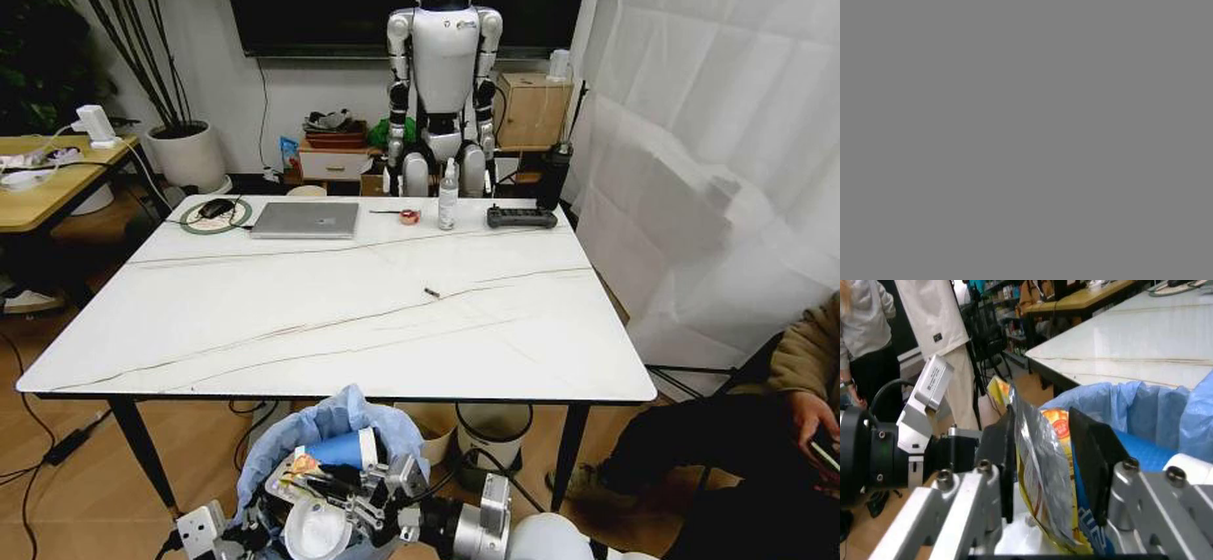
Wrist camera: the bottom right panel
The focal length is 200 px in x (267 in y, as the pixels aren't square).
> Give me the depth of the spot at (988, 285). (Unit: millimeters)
I'd say 3708 millimeters.
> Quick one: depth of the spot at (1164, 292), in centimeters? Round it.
Close to 81 centimeters.
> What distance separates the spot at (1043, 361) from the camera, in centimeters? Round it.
Maybe 69 centimeters.
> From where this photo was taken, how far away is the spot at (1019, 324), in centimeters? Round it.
It's roughly 305 centimeters from the lens.
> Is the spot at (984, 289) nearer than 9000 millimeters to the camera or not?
Yes
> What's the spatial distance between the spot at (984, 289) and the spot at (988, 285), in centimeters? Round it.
It's about 13 centimeters.
